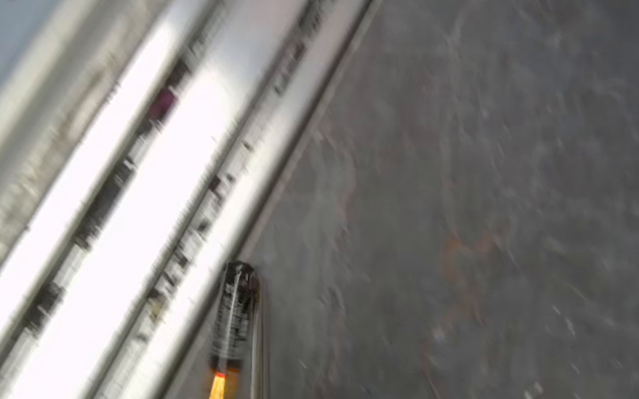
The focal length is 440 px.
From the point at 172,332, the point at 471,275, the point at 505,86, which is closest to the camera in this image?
the point at 172,332

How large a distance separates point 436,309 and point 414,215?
3.3 centimetres

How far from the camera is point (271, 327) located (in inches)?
5.67

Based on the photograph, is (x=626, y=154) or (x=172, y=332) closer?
(x=172, y=332)

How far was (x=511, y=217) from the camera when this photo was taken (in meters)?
0.18

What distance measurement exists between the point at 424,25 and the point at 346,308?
0.350ft

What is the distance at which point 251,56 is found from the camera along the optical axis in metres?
0.16

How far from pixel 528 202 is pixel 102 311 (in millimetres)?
161

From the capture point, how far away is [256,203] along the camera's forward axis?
153 millimetres

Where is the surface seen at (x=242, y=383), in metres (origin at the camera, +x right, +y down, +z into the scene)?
(-0.026, 0.057, 0.137)

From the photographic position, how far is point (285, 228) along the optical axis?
6.01 inches

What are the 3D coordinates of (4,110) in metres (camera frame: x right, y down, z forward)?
(-0.101, -0.026, 0.132)

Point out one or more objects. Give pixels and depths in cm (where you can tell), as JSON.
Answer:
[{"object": "loose black-and-gold battery", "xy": [232, 324], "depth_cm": 13.9}, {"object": "clear-handled screwdriver", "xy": [258, 393]}, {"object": "metal rail", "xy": [118, 255], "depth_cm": 13.6}]

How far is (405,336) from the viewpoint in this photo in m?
0.16

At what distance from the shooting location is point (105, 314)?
0.428 feet

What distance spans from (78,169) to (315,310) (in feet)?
0.29

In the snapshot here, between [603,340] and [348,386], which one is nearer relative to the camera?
[348,386]

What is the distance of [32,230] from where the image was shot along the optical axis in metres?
0.13
